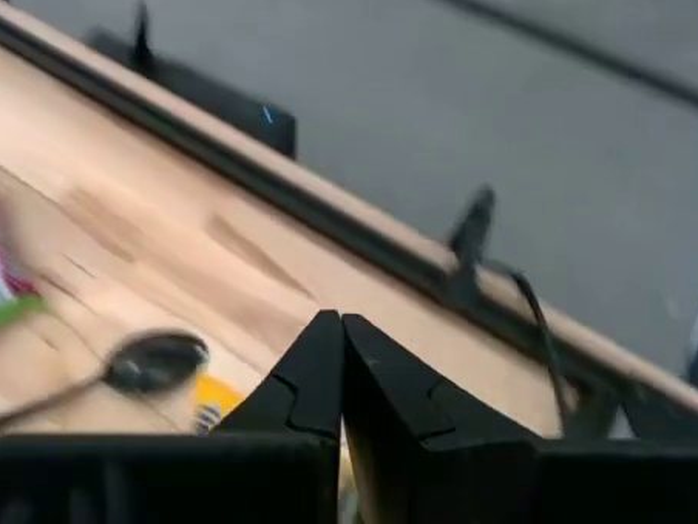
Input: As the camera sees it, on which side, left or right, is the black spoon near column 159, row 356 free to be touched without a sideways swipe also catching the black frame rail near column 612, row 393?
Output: left
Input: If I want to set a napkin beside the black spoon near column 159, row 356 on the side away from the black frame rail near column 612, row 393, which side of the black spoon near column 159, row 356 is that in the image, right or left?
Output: left
